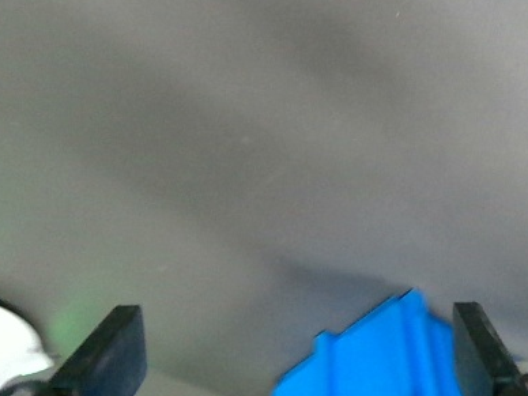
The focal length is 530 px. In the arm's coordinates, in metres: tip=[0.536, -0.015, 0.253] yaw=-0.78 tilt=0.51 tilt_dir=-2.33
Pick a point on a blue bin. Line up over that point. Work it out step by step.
Blue bin: at (376, 392)
Going straight down, the gripper lands at: (312, 23)
Offset right in the image ≈ 0.049 m
Offset up in the image ≈ -0.330 m
Image right, in the arm's axes = (cos(yaw), sin(yaw)) = (cos(-0.78), sin(-0.78)) = (0.711, -0.703)
Image up, in the arm's axes = (-sin(yaw), cos(yaw)) = (0.703, 0.711)
Move = offset right · image right + offset up · image up = 0.049 · (0.711, -0.703) + (-0.330) · (0.703, 0.711) = (-0.197, -0.269) m
Target = tip + move = (0.536, -0.015) + (-0.197, -0.269) = (0.339, -0.284) m
Distance to move = √((-0.197)² + (-0.269)²) = 0.333 m
Lined up already (within 0.02 m)? 0.333 ≥ 0.02, so no
